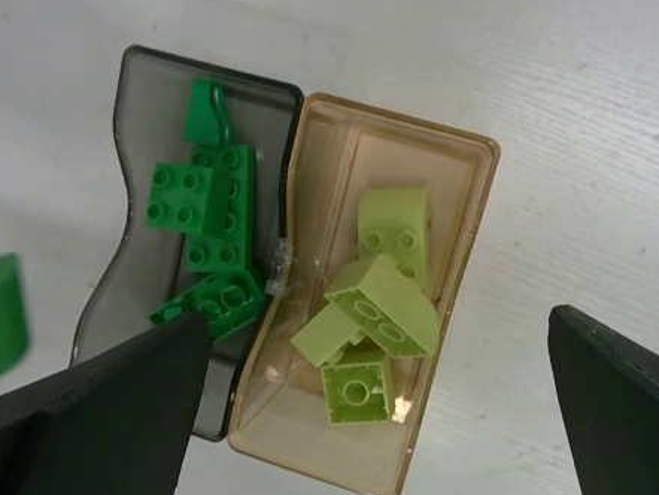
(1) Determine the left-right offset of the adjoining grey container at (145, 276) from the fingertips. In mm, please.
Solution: left 127 millimetres
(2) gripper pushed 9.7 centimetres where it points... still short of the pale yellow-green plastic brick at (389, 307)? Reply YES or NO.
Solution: NO
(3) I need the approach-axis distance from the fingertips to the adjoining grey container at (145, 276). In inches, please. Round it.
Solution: around 4 inches
